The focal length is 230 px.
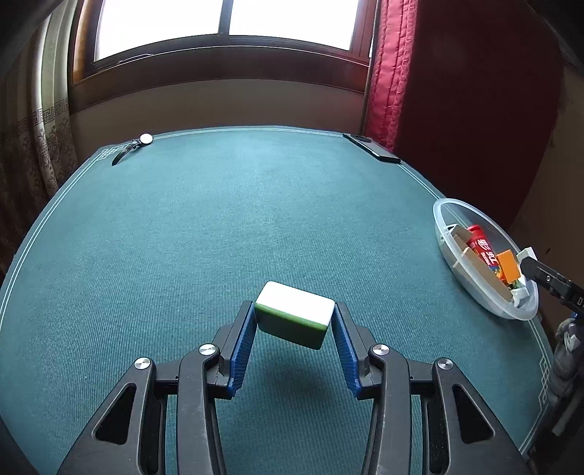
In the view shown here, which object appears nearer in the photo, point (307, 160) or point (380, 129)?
point (307, 160)

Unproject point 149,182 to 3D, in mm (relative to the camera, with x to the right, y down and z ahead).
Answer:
(-207, -95, 267)

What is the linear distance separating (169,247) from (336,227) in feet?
0.567

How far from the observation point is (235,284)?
0.173 metres

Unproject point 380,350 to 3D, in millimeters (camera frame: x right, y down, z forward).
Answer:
(33, 39, 74)

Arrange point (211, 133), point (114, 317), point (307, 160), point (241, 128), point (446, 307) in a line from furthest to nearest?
point (241, 128) → point (211, 133) → point (307, 160) → point (446, 307) → point (114, 317)

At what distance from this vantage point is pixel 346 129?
27.73 inches

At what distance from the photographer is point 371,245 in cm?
22.9

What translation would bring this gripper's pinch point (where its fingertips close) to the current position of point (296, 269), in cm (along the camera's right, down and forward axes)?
(0.4, -1.6, 6.2)

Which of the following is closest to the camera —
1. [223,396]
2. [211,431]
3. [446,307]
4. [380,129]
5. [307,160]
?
[211,431]

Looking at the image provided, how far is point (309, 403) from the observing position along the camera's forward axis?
0.382 ft

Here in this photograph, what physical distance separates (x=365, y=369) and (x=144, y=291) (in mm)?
169

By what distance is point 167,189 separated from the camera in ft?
0.840

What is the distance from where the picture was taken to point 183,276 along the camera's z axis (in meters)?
0.170

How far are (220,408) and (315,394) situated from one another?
6.1 centimetres

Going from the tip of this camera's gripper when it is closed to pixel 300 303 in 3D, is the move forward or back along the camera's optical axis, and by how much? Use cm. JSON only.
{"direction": "back", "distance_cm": 2.2}

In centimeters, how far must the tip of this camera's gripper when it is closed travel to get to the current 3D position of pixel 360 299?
7.5

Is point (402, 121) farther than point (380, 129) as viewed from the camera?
No

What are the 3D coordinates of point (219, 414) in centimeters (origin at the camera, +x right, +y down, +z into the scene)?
(-4.4, 10.0, 10.3)

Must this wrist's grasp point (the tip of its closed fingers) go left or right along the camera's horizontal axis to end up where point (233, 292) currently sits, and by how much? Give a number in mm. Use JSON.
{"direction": "left", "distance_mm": 45}

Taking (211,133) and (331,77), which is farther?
(331,77)

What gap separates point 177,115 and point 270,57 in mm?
334

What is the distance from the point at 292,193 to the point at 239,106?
49.6 cm

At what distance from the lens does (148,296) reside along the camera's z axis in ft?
0.493

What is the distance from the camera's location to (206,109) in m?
0.553

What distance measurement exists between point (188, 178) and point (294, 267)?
20.4 centimetres

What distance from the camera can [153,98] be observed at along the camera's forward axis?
0.471 meters
